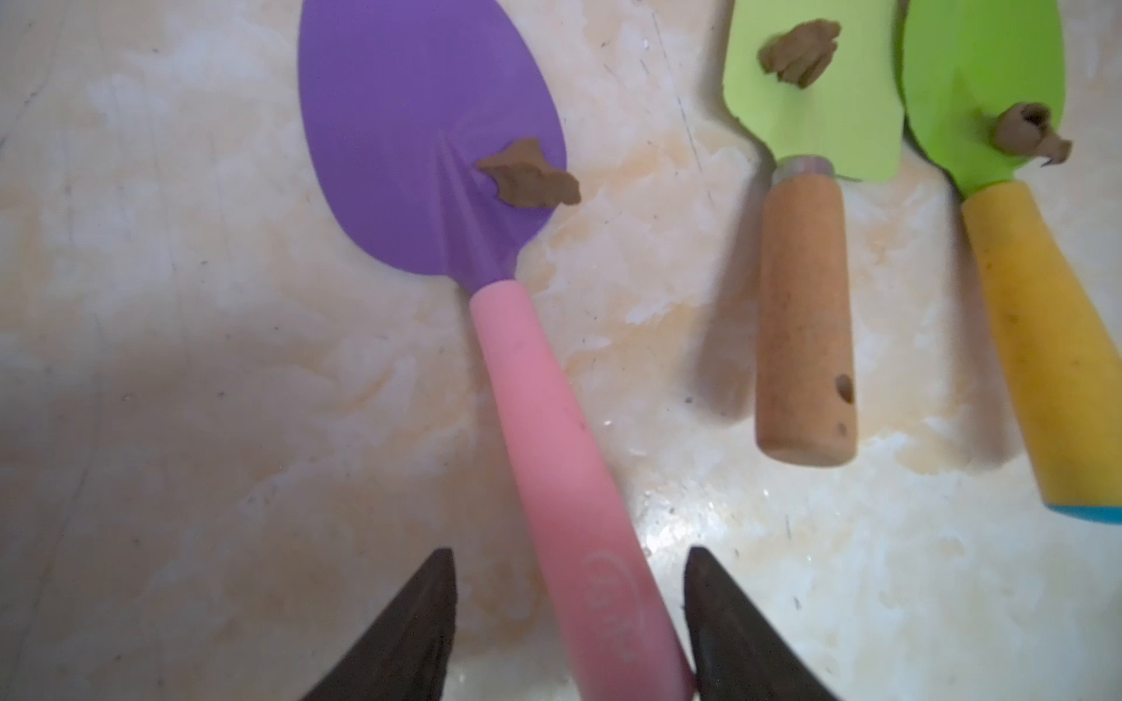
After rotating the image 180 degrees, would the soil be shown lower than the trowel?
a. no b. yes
b
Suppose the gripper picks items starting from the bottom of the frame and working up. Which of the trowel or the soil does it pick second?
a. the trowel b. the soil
b
